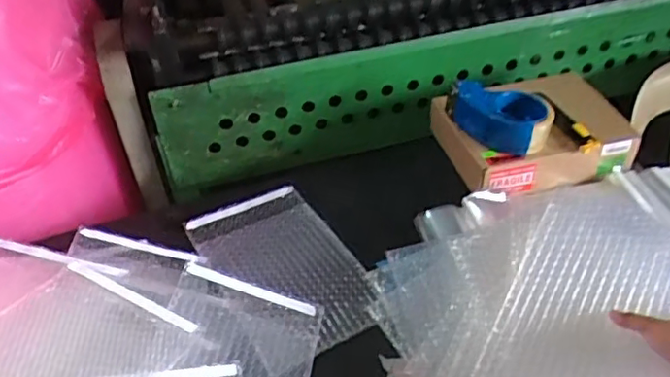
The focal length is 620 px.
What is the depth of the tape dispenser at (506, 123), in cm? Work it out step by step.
Endpoints: (445, 107), (550, 129)
Real size ≈ 17.0 cm
Size in pixels = √((550 − 445)² + (129 − 107)²) = 107 px
Depth = focal length × real size / size in pixels = 620 × 17.0 / 107 = 98.5 cm
